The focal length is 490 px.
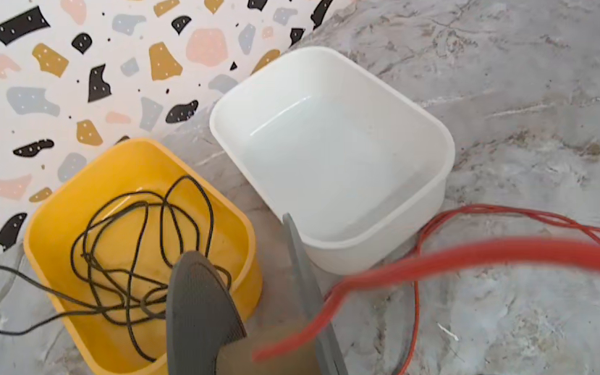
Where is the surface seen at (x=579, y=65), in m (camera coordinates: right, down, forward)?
(0.293, -0.122, 0.527)

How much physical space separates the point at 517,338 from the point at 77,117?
0.494m

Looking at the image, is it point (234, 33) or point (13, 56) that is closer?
point (13, 56)

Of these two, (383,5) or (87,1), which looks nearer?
(87,1)

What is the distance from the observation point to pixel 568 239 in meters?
0.419

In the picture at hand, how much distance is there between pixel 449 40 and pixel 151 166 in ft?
1.260

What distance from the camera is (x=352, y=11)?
686 millimetres

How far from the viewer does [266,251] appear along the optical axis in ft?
1.572

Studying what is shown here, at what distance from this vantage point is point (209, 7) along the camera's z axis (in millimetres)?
593

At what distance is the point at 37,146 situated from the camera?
0.548 meters

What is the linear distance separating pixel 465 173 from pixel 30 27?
0.460 meters

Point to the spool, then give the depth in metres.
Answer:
(205, 356), 0.256 metres

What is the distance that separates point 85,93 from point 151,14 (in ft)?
0.380

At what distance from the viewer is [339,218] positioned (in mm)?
479

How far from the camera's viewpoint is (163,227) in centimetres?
52.2

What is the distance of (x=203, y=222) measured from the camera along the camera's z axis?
1.681 feet

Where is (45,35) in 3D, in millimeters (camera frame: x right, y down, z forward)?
(-273, -152, 491)

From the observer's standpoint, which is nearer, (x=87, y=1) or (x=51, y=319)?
(x=51, y=319)
